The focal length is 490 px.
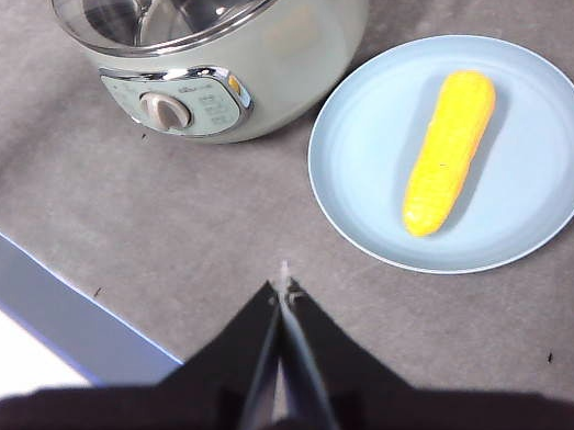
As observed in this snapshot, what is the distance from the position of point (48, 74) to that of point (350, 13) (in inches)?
14.84

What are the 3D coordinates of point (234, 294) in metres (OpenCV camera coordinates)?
(-0.041, 0.063, 0.391)

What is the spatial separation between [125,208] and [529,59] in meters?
0.361

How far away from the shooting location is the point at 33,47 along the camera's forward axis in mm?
600

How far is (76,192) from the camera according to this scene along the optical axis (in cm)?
48.3

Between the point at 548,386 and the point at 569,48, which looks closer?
the point at 548,386

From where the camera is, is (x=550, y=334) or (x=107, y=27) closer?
(x=550, y=334)

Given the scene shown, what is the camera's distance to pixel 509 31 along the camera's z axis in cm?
41.4

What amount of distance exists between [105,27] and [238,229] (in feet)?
0.665

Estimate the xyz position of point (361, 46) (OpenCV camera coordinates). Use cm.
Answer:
(6.9, -15.6, 45.3)

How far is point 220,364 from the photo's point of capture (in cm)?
8.7

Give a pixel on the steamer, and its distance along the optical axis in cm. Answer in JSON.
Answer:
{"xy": [220, 23], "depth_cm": 31.8}

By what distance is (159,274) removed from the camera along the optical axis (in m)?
0.418

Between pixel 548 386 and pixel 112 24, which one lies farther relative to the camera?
pixel 112 24

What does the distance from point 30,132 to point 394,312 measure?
432 mm

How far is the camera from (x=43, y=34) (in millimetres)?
604

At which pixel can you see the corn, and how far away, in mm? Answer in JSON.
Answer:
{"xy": [449, 149], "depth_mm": 345}

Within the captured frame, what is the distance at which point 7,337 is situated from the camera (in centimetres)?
45.3

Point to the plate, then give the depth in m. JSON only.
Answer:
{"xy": [548, 132], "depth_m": 0.364}

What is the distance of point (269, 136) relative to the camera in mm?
443
